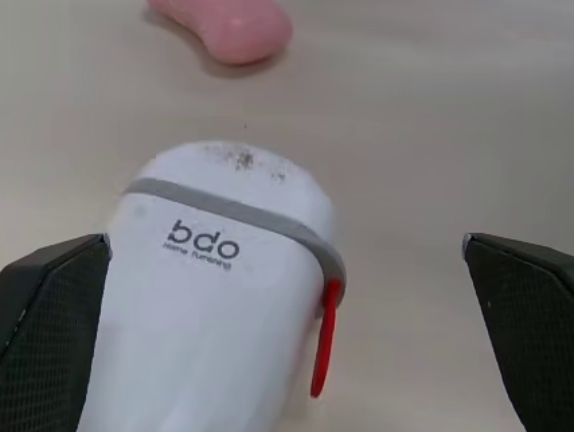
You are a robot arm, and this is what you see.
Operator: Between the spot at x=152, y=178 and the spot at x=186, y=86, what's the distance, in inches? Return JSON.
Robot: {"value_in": 4.1}
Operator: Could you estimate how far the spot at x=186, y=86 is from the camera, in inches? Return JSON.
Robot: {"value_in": 9.6}
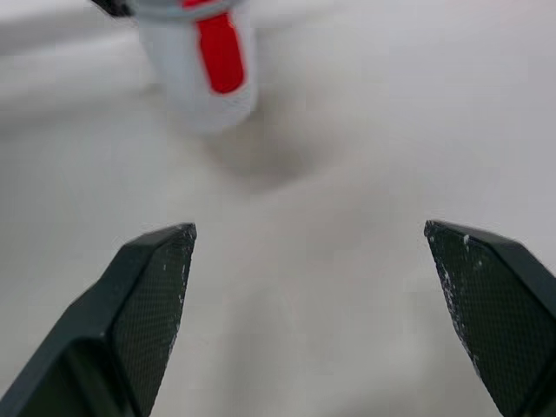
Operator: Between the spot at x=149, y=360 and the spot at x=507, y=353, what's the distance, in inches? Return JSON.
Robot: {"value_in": 2.8}
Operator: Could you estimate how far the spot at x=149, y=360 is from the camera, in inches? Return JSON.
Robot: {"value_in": 2.7}
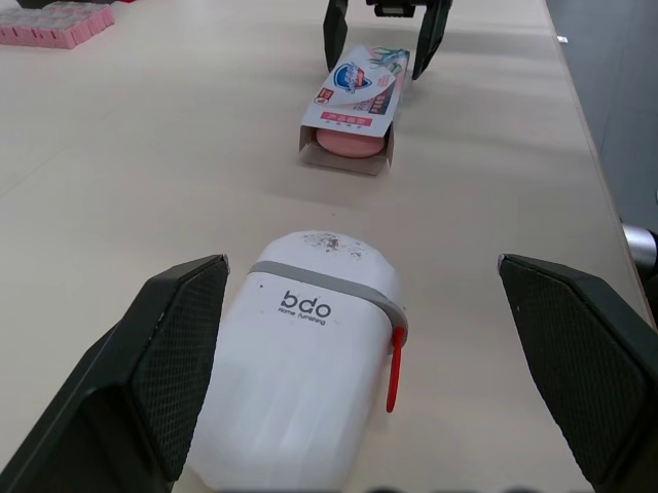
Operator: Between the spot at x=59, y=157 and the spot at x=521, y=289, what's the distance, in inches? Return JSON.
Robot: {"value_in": 12.7}
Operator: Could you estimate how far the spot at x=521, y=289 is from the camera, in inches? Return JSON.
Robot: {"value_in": 3.6}
